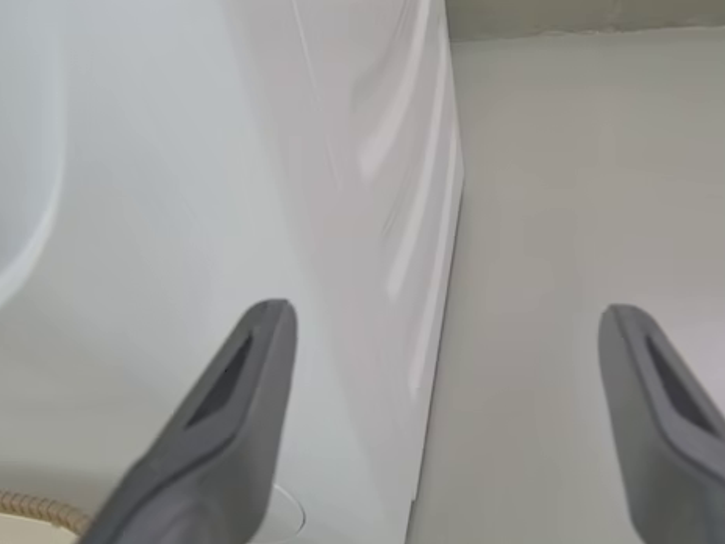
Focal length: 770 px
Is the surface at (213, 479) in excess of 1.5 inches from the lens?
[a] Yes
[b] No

a

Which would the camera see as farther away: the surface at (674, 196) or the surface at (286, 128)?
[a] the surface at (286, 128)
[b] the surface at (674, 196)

b

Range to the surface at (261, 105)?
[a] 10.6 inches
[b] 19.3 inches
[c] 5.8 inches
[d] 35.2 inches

a

